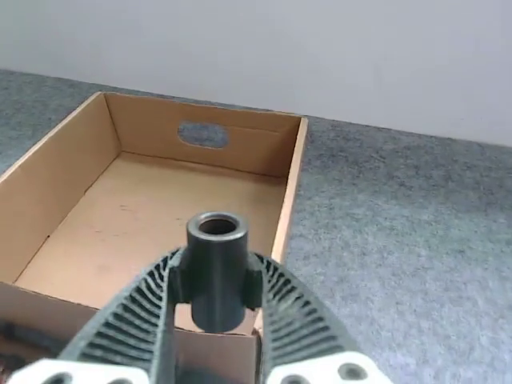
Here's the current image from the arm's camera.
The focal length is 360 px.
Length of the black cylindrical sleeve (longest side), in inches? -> 1.5 in.
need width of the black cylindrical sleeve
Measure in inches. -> 0.7 in.
